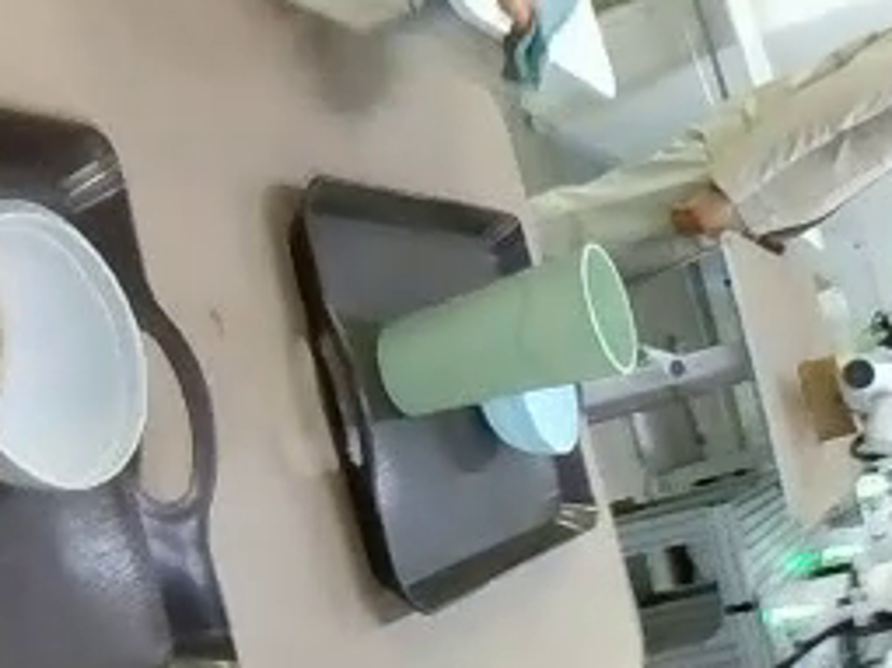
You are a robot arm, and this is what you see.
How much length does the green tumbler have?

That's around 16.5 cm.

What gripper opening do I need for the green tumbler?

That'd be about 7.2 cm.

